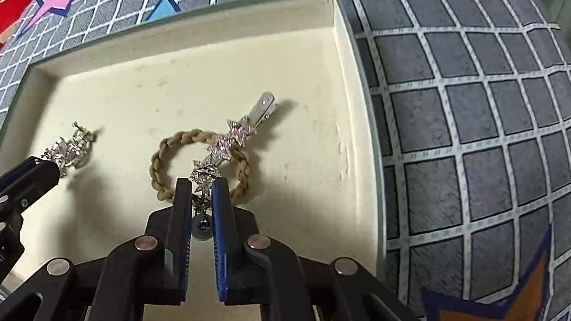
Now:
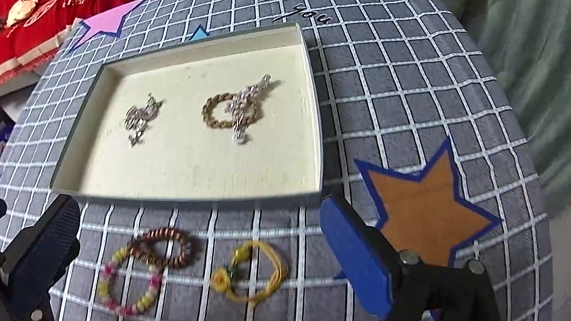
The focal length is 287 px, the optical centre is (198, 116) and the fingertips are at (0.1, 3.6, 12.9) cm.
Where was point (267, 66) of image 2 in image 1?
[272, 66]
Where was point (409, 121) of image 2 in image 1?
[512, 202]
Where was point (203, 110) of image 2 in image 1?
[152, 163]
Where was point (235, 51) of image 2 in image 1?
[217, 38]
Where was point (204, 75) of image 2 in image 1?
[163, 82]
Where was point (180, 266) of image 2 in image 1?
out of view
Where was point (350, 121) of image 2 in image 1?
[425, 206]
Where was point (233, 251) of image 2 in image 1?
out of view
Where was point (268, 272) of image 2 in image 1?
out of view
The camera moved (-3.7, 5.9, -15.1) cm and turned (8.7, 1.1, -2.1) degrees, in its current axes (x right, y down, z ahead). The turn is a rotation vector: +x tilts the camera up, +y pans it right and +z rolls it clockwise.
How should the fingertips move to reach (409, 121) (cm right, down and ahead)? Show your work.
In image 1: (512, 202)
Lens distortion: too large to triangulate
Estimated depth ≈ 22.2 cm
Right of the camera ≈ 20.4 cm
Down from the camera ≈ 0.5 cm
Offset = (right, down, depth) − fingertips = (20.4, 0.5, 22.2) − (0.1, 3.6, 12.9) = (20.3, -3.1, 9.3) cm
Between the fingers? no
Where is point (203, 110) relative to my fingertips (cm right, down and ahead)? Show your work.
In image 1: (152, 163)
Lens distortion: small
With the camera's turn undone = (152, 163) rotated by (-8.7, -1.1, 2.1) degrees = (142, 208)
Parallax in y = 208 − 110 = 98 px
Pixels from centre = 208 − 116 = 92 px
Depth = (focal length × move down − pixels from centre × move ahead) ÷ parallax = (287 × 5.9 − 92 × (-15.1)) ÷ 98 = (1693.3 − (-1389.2)) ÷ 98 = 3082.5 ÷ 98 = 31.5 cm
Right of the camera = (x − centre x) × depth ÷ focal length = (203 − 198) × 31.5 ÷ 287 = 0.5 cm
Down from the camera = (y − centre y) × depth ÷ focal length = (110 − 116) × 31.5 ÷ 287 = -0.7 cm
Offset = (right, down, depth) − fingertips = (0.5, -0.7, 31.5) − (0.1, 3.6, 12.9) = (0.4, -4.3, 18.6) cm
Between the fingers? no
